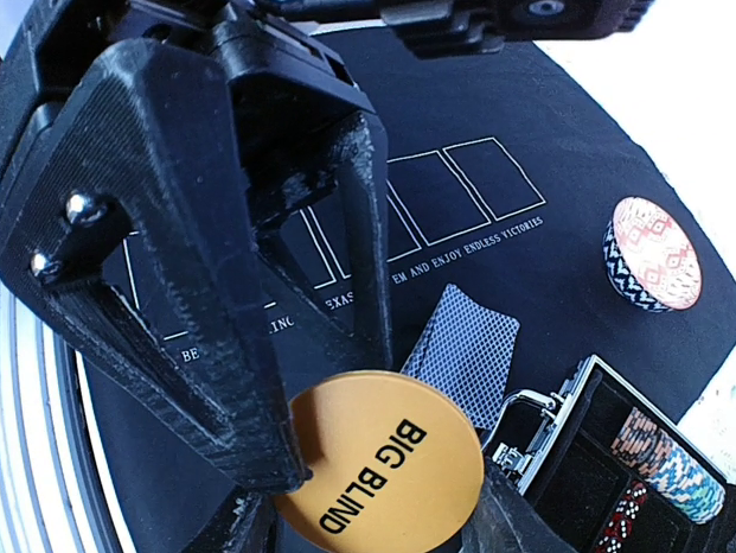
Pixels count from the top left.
### If you stretched a string from the spot at pixel (505, 444) straight to the spot at pixel (466, 392), how long would it be, in centimetres?
roughly 4.6 centimetres

### Depth estimate for the spot at pixel (689, 138), please. Use centimetres.
roughly 41.8 centimetres

### Along the viewing direction, how far away is the spot at pixel (633, 457), in centimetres?
roughly 23.5 centimetres

